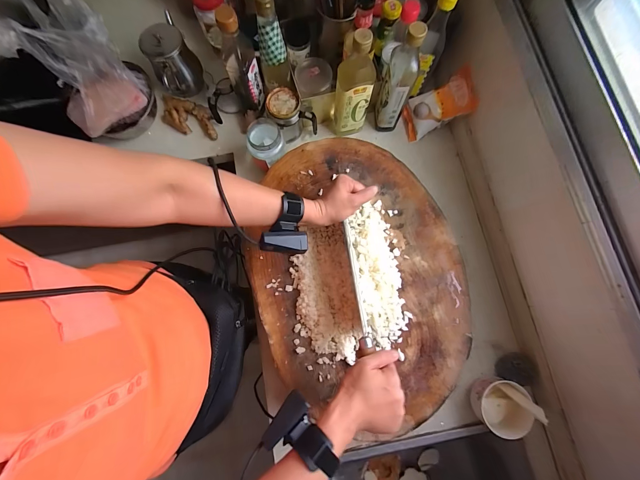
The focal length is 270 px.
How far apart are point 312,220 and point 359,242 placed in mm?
124

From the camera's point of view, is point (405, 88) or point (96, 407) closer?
point (96, 407)

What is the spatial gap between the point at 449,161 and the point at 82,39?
77.7 centimetres

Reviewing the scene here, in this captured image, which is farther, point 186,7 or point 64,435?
point 186,7

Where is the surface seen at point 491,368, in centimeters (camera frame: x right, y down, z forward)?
(35.8, 26.9, 57.4)

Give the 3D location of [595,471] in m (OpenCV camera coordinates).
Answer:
(0.512, 0.429, 0.510)

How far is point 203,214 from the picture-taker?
355 mm

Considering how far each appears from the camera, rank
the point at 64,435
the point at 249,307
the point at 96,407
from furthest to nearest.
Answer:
1. the point at 249,307
2. the point at 96,407
3. the point at 64,435

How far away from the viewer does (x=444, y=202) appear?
66.7 cm

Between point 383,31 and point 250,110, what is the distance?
0.326 metres

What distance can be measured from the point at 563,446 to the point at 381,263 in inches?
20.77

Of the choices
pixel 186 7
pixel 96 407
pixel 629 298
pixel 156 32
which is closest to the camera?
pixel 96 407

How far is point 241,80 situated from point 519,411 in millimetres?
849

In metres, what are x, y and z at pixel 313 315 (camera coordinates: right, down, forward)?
(-0.011, 0.133, 0.483)

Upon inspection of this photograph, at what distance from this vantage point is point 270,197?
1.280 ft

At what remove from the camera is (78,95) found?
57.1cm

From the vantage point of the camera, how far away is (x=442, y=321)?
0.507 meters

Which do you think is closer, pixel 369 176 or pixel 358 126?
pixel 369 176

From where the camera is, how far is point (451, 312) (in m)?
0.509

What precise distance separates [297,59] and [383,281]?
1.778 ft

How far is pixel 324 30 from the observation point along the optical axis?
590 mm

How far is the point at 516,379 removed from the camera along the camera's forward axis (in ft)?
1.784

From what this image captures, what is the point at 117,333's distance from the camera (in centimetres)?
23.8
